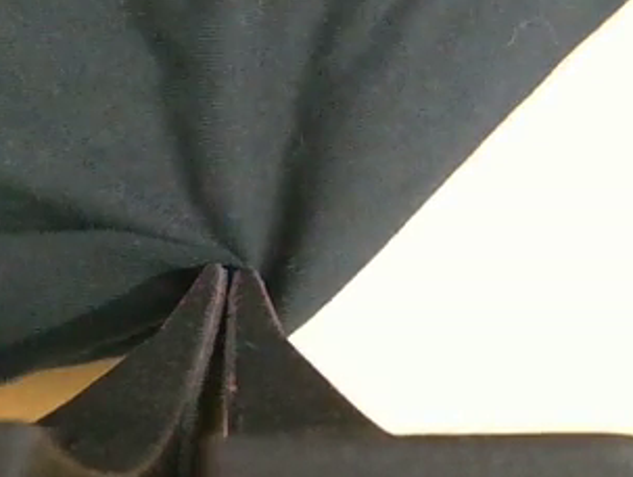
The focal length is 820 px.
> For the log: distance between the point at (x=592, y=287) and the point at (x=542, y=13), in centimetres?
7 cm
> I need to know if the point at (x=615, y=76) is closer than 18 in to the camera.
Yes
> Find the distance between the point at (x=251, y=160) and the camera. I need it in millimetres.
148 mm
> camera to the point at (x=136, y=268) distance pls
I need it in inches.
5 in
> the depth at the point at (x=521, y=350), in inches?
8 in
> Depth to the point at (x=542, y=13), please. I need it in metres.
0.17 m
